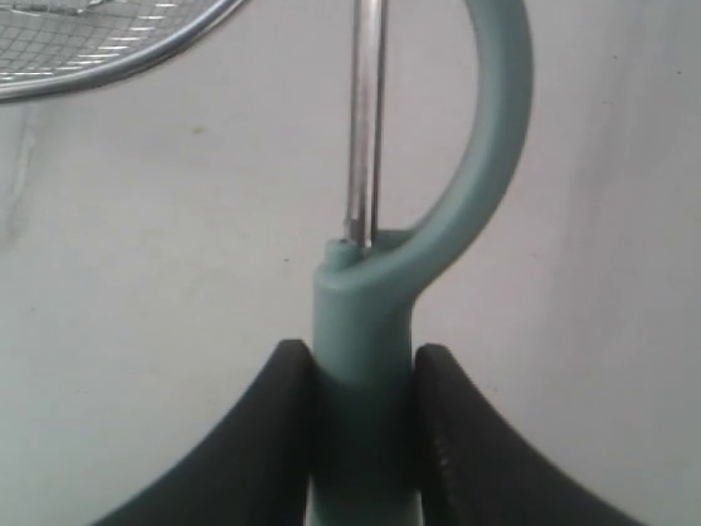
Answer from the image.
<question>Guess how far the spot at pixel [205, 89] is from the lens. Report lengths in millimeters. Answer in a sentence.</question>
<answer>The depth of the spot at pixel [205, 89] is 244 mm.</answer>
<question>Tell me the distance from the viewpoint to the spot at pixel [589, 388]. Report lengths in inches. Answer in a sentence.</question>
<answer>From where the picture was taken, the spot at pixel [589, 388] is about 10.2 in away.</answer>
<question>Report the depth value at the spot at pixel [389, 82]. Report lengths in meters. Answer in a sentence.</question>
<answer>Looking through the camera, the spot at pixel [389, 82] is about 0.246 m away.</answer>
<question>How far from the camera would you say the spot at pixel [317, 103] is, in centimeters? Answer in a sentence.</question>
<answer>The depth of the spot at pixel [317, 103] is 24.6 cm.</answer>
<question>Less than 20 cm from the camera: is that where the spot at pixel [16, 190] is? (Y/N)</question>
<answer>N</answer>
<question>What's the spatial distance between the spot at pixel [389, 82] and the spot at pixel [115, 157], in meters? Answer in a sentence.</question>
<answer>Between the spot at pixel [389, 82] and the spot at pixel [115, 157], the distance is 0.112 m.</answer>
